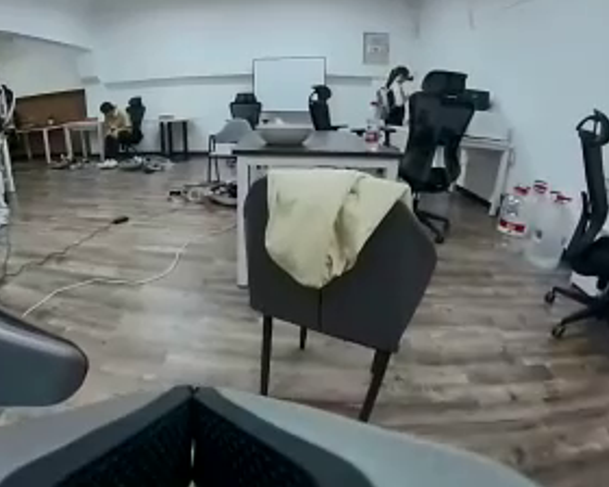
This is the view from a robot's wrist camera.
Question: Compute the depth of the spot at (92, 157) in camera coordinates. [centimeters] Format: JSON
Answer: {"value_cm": 480.4}

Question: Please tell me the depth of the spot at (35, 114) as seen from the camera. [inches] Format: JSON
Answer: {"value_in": 173.5}

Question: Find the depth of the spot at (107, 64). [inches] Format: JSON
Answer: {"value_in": 177.6}

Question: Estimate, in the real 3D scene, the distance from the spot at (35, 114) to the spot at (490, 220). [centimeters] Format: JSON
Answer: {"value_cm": 706.5}

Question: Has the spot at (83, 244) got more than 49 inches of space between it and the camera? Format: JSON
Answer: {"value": true}

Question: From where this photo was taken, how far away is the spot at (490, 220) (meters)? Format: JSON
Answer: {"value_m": 3.225}

